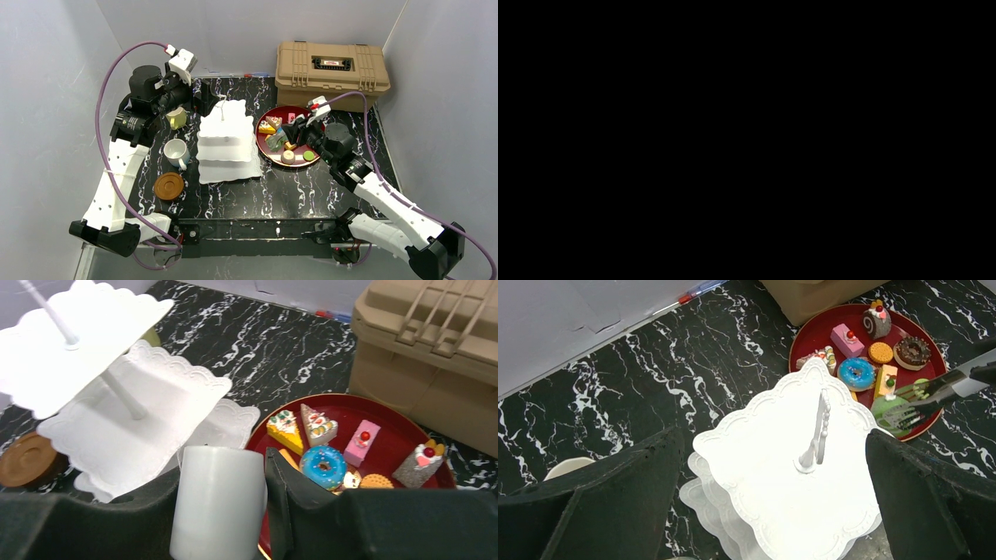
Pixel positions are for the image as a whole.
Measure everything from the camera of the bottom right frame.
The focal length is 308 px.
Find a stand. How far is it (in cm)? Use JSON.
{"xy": [795, 491], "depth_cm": 25.8}
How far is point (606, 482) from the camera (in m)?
0.083
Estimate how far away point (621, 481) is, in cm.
9.1
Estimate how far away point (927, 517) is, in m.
0.088
